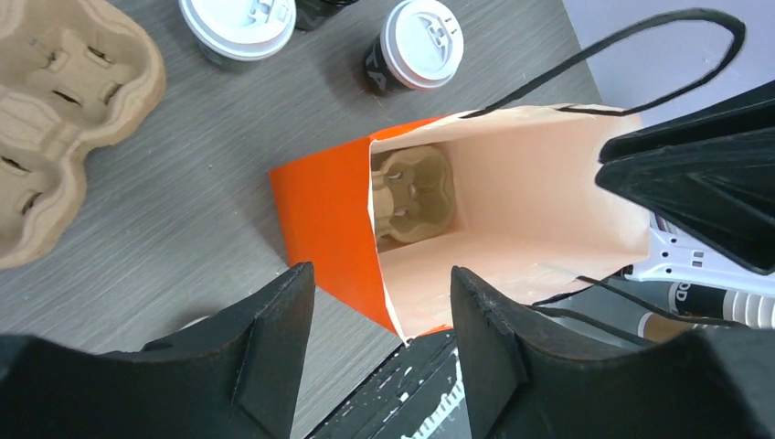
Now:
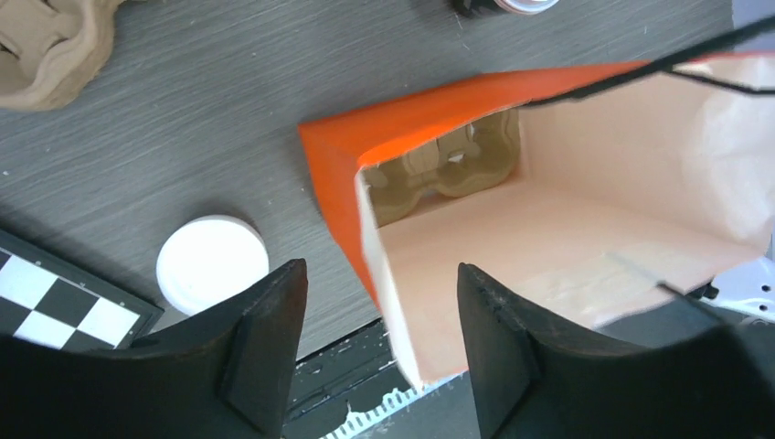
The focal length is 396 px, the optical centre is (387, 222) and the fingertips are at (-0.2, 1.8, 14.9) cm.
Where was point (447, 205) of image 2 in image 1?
[402, 247]
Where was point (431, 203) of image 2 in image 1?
[389, 247]
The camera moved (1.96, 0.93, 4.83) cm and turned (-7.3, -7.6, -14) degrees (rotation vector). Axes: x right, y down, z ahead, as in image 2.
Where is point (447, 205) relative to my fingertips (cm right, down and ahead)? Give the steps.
Match in image 1: (402, 247)
Lens distortion: small
Corrected for the turn = (402, 247) rotated by (7.3, 7.6, 14) degrees = (454, 206)
Shift in x = 454 − 447 = 7 px, too small to triangulate
Depth ≈ 39.7 cm
Right of the camera = (x − centre x) × depth ÷ focal length = (447 − 387) × 39.7 ÷ 396 = 6.0 cm
Down from the camera = (y − centre y) × depth ÷ focal length = (205 − 222) × 39.7 ÷ 396 = -1.7 cm
Offset = (right, down, depth) − fingertips = (6.0, -1.7, 39.7) − (-0.2, 1.8, 14.9) = (6.2, -3.5, 24.8) cm
Between the fingers? no
